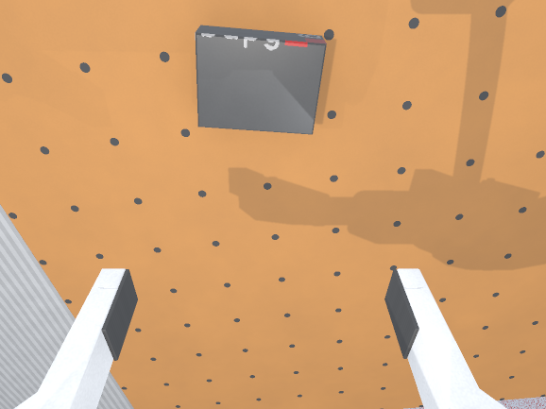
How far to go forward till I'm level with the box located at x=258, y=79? 3.3 in
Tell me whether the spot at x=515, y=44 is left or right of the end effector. Right
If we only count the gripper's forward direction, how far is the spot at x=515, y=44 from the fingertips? 4.2 in
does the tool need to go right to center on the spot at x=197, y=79 Nope
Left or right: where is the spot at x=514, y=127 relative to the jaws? Right
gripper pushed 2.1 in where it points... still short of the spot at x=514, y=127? Yep
